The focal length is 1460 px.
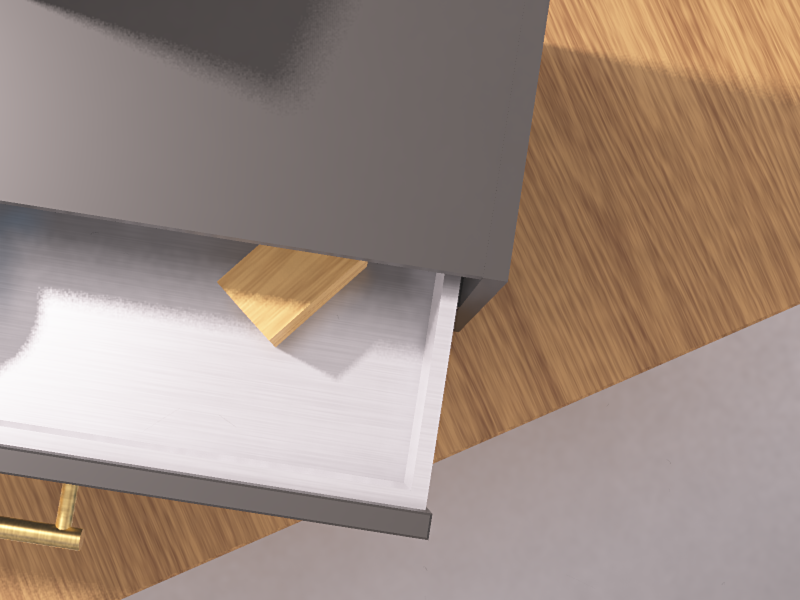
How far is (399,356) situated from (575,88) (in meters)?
0.282

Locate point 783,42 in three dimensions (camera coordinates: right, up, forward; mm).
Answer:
(261, 175, 993)

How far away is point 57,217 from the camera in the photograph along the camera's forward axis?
2.622 ft

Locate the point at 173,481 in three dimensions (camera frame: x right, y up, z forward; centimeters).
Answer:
(-10.1, -8.1, 65.2)

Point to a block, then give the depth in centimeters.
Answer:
(286, 286), 74.1 centimeters

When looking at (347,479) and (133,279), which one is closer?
(347,479)

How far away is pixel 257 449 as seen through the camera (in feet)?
2.594

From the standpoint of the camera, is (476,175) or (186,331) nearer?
(476,175)

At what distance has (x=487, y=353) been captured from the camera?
0.967 meters

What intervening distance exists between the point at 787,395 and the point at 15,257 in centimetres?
103.0

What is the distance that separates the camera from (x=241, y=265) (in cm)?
74.2

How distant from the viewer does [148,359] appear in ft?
2.603

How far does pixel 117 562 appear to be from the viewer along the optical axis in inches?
37.30

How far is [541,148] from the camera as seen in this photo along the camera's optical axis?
981 millimetres

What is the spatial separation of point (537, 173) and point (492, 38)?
12.73 inches

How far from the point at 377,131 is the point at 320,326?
171 mm

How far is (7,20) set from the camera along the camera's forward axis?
656 millimetres

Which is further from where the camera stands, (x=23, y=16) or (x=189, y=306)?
(x=189, y=306)
